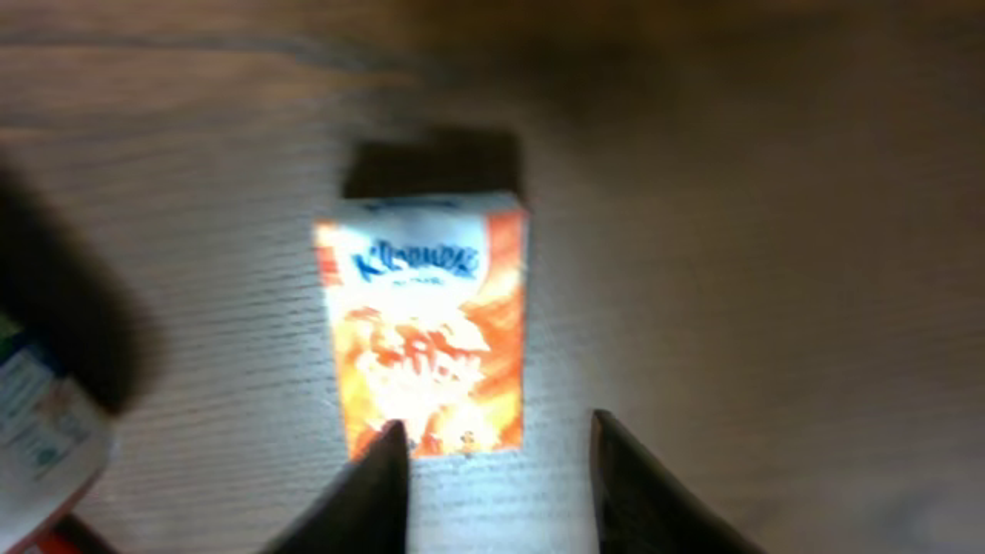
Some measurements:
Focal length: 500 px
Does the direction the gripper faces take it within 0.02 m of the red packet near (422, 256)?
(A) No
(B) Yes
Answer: A
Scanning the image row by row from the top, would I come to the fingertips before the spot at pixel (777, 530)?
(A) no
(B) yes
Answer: B
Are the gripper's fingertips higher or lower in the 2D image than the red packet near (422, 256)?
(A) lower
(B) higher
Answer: A
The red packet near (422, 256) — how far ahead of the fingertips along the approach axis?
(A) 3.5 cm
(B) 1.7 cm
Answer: A
